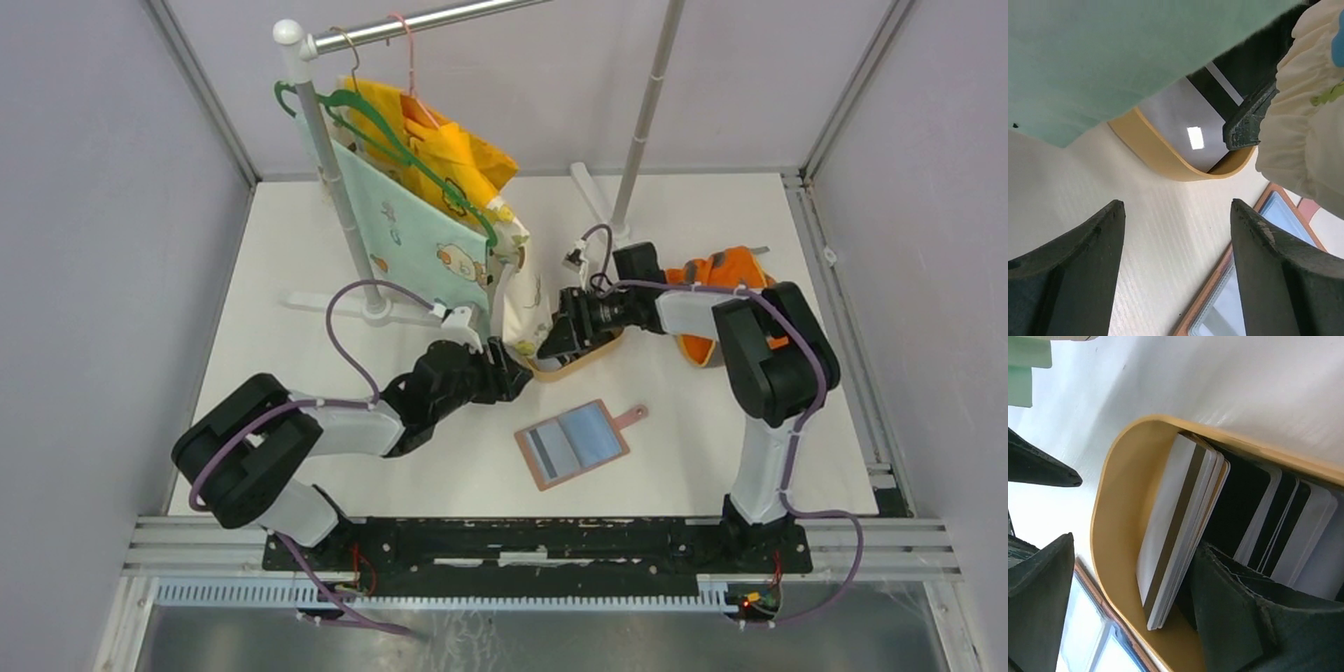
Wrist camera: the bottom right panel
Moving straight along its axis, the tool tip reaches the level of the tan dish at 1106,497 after 2.9 cm.
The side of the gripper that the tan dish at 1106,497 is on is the left.
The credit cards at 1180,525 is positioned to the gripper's right.
